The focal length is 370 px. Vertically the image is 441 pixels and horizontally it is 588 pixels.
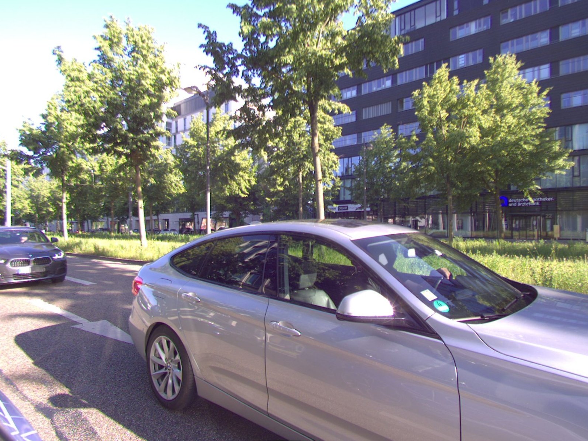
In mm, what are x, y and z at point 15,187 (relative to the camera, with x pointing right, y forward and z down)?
(-29923, 39064, -3478)

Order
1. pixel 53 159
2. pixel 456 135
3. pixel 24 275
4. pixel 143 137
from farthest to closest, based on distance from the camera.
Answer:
pixel 53 159 > pixel 456 135 > pixel 143 137 > pixel 24 275

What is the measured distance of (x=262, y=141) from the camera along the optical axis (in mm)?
11639

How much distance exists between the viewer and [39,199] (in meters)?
61.9

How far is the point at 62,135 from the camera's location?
68.4ft

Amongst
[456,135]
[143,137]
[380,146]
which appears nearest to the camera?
[143,137]

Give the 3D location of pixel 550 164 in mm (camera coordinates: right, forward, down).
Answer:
(19301, 27815, -4132)

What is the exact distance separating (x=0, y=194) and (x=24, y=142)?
2091cm

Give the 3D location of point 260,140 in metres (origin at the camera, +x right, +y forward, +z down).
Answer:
(-1.08, 11.59, -2.47)

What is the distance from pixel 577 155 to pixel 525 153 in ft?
50.7

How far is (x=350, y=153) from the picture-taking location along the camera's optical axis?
168 ft

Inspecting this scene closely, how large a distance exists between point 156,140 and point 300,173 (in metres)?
11.6

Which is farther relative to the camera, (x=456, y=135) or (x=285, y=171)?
(x=285, y=171)

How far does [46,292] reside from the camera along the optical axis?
27.7 ft

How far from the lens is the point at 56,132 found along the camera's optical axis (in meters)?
22.4

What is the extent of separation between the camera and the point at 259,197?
4027cm

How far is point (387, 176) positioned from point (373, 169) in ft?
4.64

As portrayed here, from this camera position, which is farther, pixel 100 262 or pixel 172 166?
pixel 172 166

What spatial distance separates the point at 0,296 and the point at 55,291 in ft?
3.39

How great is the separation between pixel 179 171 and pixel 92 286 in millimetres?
25773

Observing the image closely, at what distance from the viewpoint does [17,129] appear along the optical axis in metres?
21.1

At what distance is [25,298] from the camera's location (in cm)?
770

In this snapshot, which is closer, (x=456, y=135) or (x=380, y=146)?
(x=456, y=135)
